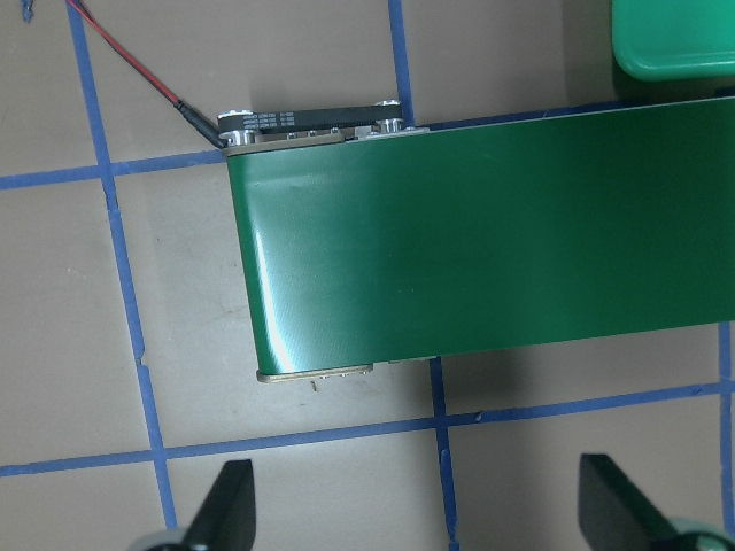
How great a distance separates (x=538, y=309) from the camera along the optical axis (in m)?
0.36

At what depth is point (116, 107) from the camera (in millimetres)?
408

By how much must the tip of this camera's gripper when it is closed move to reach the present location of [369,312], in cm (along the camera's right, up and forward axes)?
(-1.3, 3.4, 19.9)

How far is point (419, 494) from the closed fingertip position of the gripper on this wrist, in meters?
0.33

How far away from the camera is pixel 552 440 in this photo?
1.480 feet

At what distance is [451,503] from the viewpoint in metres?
0.46

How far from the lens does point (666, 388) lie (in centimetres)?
44.5

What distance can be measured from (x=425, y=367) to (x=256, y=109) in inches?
9.67

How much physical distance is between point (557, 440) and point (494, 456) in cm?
5.5

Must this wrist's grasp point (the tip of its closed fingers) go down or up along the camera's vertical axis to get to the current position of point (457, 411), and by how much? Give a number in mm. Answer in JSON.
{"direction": "down", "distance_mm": 55}

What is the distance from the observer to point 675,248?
0.36 m

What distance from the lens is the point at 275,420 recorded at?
447mm

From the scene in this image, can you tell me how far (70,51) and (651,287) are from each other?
17.94 inches

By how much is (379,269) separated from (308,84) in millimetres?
160

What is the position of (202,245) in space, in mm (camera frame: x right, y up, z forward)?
(-134, 26, 425)

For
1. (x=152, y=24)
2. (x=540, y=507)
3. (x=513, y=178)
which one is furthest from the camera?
(x=540, y=507)

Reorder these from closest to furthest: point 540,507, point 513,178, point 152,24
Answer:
point 513,178, point 152,24, point 540,507

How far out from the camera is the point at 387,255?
0.35 m

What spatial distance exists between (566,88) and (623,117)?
0.08 meters

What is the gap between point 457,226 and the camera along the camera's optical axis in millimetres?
353

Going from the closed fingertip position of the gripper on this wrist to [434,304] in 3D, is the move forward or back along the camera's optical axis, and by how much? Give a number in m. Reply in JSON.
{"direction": "forward", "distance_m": 0.198}

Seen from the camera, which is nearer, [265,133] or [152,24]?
[265,133]

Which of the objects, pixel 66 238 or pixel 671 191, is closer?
pixel 671 191

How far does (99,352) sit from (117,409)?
0.05 m

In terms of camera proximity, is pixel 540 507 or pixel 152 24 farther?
pixel 540 507

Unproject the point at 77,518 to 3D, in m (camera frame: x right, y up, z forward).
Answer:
(-0.253, -0.208, 0.458)

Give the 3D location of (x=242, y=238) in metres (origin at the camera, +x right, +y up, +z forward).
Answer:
(-0.085, 0.026, 0.355)
